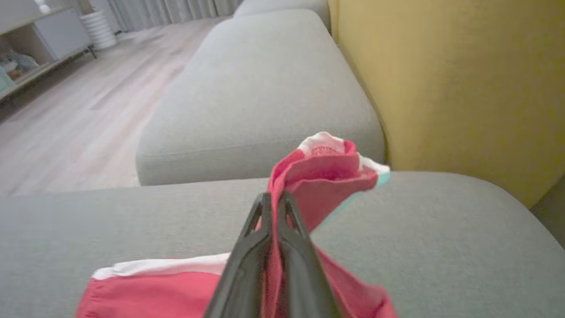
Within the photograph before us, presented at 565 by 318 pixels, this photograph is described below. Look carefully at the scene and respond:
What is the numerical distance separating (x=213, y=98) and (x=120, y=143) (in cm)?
87.4

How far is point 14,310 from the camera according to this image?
0.728ft

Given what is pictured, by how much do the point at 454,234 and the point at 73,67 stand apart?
3248 mm

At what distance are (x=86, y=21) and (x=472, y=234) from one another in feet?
11.48

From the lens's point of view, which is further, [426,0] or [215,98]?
[215,98]

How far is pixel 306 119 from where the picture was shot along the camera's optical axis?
50.4cm

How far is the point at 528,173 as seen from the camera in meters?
0.42

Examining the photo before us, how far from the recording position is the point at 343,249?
0.25m

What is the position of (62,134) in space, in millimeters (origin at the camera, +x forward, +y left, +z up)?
(1324, 1272, 146)

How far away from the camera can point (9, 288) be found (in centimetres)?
24.4

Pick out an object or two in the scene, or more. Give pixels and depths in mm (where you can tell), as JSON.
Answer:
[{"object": "red garment", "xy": [322, 173]}, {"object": "grey sofa seat", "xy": [105, 219], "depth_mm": 322}]

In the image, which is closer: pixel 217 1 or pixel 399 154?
pixel 399 154

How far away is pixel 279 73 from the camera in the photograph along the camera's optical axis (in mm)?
651

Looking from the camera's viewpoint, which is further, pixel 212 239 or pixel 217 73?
pixel 217 73

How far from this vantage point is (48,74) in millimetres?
2306

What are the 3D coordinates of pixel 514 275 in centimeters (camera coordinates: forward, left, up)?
(22.5, -22.7, -11.3)

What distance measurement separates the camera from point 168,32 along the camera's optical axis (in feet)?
9.36

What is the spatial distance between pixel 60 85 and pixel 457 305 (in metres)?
2.84
